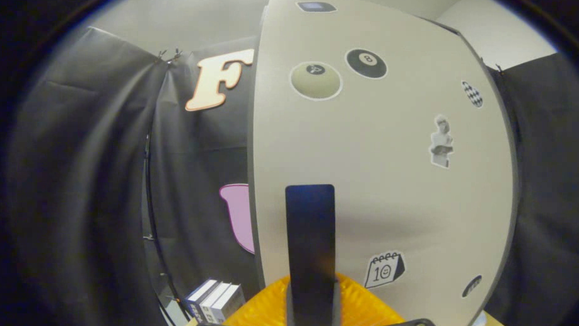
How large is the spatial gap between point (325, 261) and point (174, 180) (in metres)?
0.753

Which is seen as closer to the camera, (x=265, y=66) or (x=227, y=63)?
(x=265, y=66)

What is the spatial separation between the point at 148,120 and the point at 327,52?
0.835m

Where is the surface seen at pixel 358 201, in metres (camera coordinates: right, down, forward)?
(0.056, 0.035, 0.160)

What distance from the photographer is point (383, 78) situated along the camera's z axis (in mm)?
175

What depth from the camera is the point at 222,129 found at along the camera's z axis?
699mm

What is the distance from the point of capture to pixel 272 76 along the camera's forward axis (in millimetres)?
174

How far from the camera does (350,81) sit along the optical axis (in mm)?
173

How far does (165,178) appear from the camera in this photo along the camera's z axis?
0.703 m

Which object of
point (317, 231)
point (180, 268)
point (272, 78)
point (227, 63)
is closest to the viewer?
point (317, 231)

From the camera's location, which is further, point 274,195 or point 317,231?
point 274,195

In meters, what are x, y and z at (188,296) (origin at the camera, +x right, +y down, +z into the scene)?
(-0.288, 0.383, 0.389)

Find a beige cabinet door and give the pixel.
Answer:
(386,168)

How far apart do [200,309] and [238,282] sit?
27.0 cm

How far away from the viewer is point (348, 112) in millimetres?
168

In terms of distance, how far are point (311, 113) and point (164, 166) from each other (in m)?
0.745

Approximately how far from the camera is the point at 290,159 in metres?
0.163

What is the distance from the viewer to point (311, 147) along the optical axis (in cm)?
16.4
